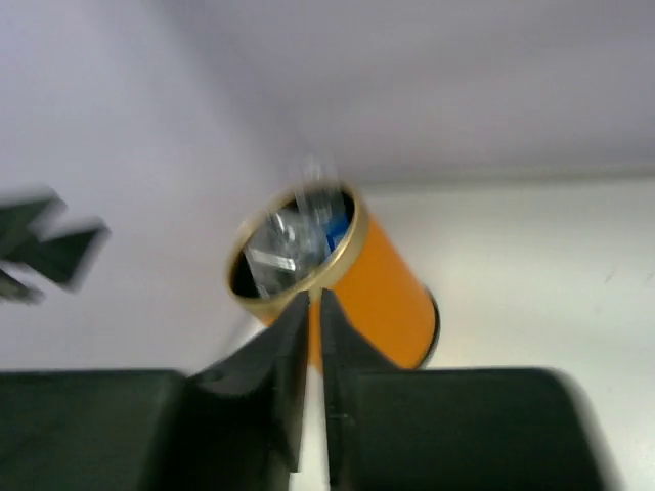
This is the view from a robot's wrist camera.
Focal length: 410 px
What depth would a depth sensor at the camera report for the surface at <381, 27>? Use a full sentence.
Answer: The image puts the surface at <381, 27> at a depth of 67.1 cm.
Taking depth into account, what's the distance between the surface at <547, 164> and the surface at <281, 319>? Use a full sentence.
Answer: The distance of the surface at <547, 164> from the surface at <281, 319> is about 74.5 cm.
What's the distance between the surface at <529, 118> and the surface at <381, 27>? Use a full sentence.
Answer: The actual distance between the surface at <529, 118> and the surface at <381, 27> is close to 29.0 cm.
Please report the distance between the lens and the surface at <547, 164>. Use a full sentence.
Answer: The distance from the camera to the surface at <547, 164> is 71.8 cm.
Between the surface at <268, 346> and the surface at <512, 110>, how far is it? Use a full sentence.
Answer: Taking depth into account, the surface at <512, 110> and the surface at <268, 346> are 70.9 cm apart.
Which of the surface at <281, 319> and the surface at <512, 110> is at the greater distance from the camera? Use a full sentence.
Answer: Between the surface at <512, 110> and the surface at <281, 319>, the one that lies farther from the camera is the surface at <512, 110>.
